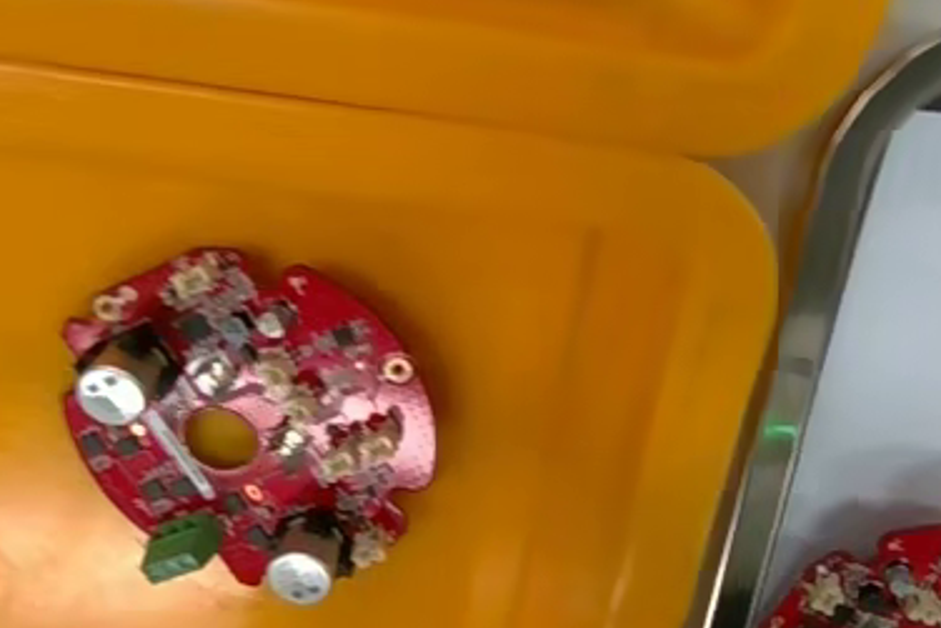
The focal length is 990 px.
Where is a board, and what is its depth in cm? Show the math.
Position in the image: (236, 421)
Edges: (172, 258), (334, 583)
Size in pixels = sqrt((334 - 172)**2 + (583 - 258)**2) = 363 px
Real size ~ 8.6 cm
Distance from the camera = focal length * real size / size in pixels = 990 * 8.6 / 363 = 23.5 cm
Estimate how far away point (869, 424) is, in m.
0.258
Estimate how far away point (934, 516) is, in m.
0.270
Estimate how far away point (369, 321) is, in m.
0.225
